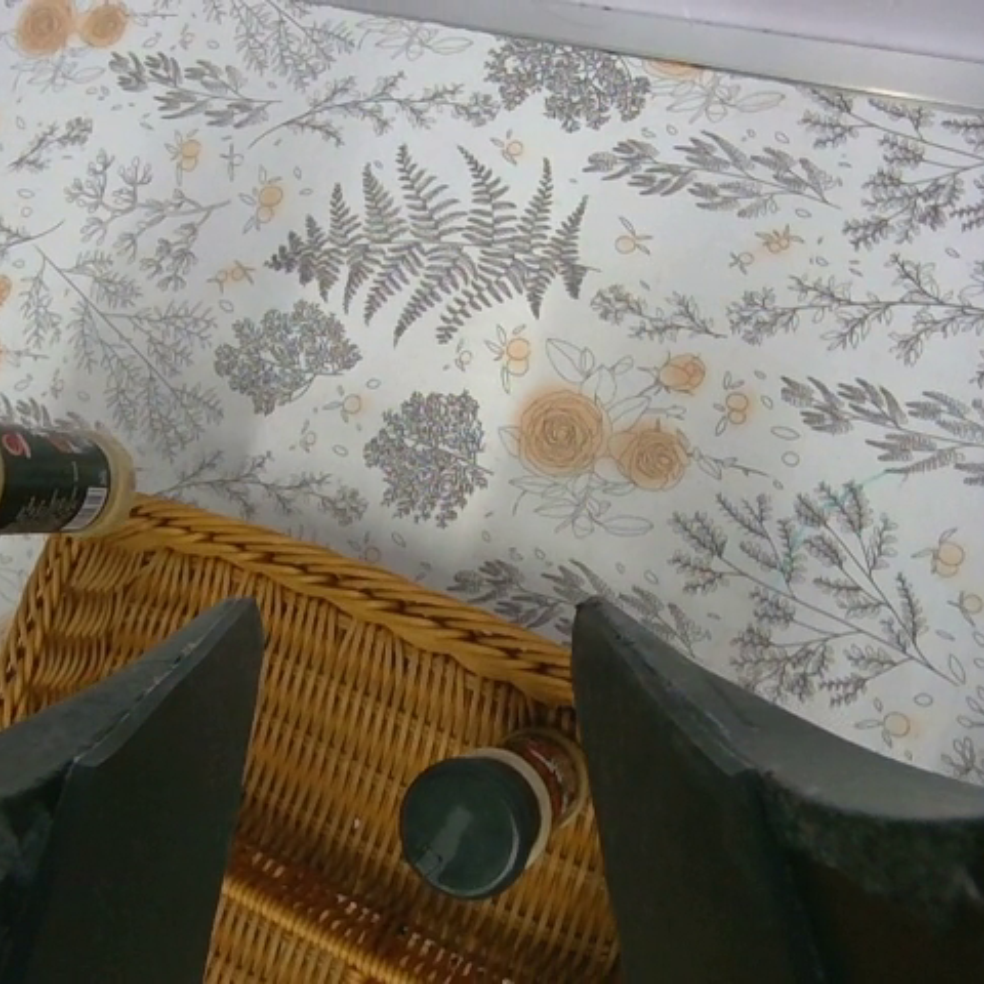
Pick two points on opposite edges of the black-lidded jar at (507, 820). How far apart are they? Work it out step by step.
Actual size ~ 3.7 cm
Edge pixels: (448, 761), (539, 852)
Apparent size = sqrt((539 - 448)**2 + (852 - 761)**2) = 129 px
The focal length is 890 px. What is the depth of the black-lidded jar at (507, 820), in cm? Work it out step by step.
Distance from the camera = focal length * actual size / apparent size = 890 * 3.7 / 129 = 25.5 cm
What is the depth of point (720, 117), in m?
0.40
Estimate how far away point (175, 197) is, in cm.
46.6
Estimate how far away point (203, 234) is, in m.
0.46
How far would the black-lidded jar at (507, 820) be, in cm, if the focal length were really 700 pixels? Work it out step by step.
Distance from the camera = focal length * actual size / apparent size = 700 * 3.7 / 129 = 20.1 cm
